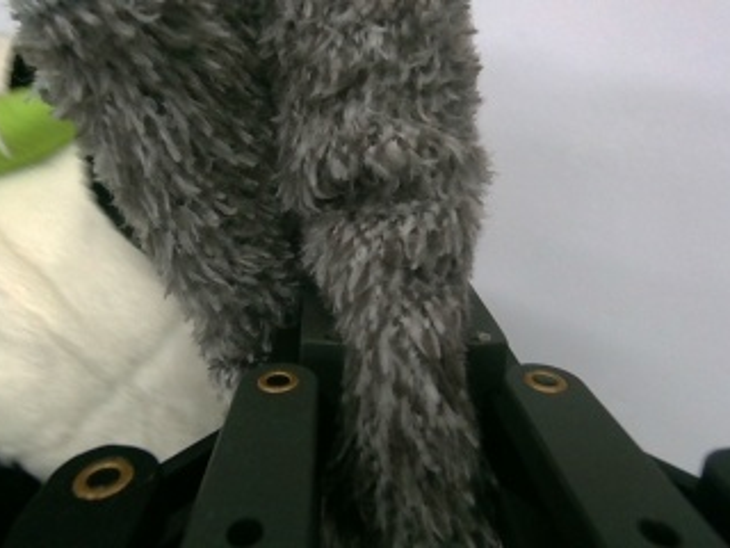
Question: Camera-to-spot at (418, 332) range?
Answer: 7.0 cm

Question: What distance is the spot at (487, 407) from the camera at?
Answer: 7.7 cm

Question: Need to know if the spot at (521, 434) is further from the camera than the spot at (569, 323). Yes or no?
Answer: no

